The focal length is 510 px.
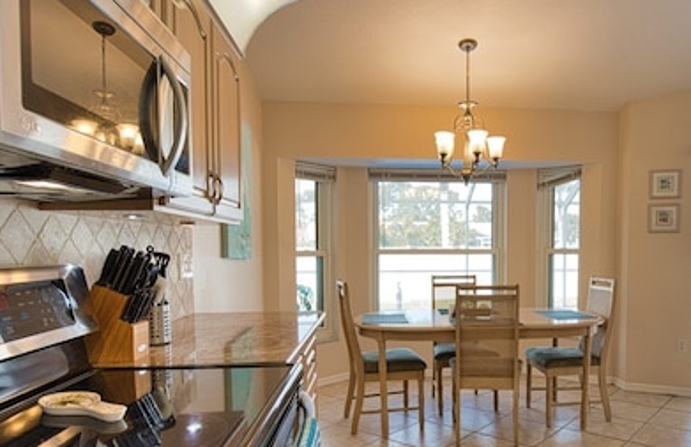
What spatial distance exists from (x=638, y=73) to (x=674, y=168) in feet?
2.91

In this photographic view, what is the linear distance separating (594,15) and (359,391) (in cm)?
270

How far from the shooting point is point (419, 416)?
11.0 feet

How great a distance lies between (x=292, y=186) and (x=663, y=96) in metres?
3.14

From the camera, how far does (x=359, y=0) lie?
2.86 metres

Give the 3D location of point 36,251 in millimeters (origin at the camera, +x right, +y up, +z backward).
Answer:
(-832, -91, -1568)

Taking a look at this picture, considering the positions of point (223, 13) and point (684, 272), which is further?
point (684, 272)

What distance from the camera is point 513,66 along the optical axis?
3536 millimetres

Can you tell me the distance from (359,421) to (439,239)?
2021 mm

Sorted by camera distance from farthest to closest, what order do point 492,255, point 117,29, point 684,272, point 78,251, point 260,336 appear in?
point 492,255 > point 684,272 > point 260,336 > point 78,251 > point 117,29

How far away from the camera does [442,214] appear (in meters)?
4.83

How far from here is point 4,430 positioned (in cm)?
107

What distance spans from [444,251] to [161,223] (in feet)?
9.69

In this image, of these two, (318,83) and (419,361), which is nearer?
(419,361)

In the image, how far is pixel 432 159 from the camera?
434 centimetres

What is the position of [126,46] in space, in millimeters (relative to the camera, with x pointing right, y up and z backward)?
(-458, 374, -1250)

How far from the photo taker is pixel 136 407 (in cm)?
122

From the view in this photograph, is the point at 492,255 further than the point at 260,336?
Yes

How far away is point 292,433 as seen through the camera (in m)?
1.29

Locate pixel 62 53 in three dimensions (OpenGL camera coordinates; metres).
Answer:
(-0.49, 0.29, -1.04)

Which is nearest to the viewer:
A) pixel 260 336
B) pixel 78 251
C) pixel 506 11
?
pixel 78 251

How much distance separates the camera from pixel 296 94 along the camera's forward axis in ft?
14.0

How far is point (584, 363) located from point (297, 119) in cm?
294
